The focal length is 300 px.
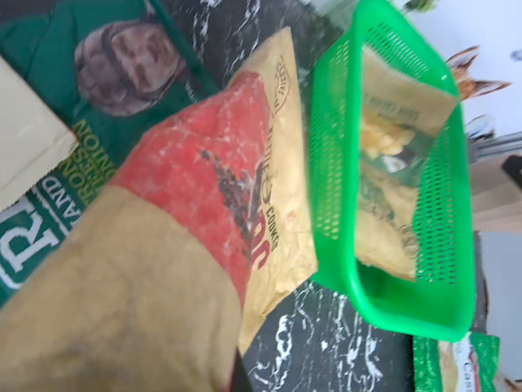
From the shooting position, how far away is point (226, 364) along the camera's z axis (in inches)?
2.68

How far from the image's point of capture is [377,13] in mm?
418

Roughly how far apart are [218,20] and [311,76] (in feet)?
0.535

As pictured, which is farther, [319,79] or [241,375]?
[319,79]

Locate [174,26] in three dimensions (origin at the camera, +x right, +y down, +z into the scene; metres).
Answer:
(-0.090, -0.162, 0.287)

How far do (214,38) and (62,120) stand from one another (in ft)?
0.680

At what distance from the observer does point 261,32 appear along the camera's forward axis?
1.314 feet

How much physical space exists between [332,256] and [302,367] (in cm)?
14.3

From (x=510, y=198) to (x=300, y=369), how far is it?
0.453m

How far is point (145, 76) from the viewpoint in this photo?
0.254m

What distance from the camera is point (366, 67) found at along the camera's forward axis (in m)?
0.462

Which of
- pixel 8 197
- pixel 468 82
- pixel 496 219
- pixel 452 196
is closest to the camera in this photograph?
pixel 8 197

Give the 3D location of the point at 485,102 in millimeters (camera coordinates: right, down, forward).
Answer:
(493, -201, 767)

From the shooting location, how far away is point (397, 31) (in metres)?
0.446

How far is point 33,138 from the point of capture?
186 mm

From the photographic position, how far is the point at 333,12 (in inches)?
19.25

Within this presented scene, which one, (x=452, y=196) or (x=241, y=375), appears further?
(x=452, y=196)
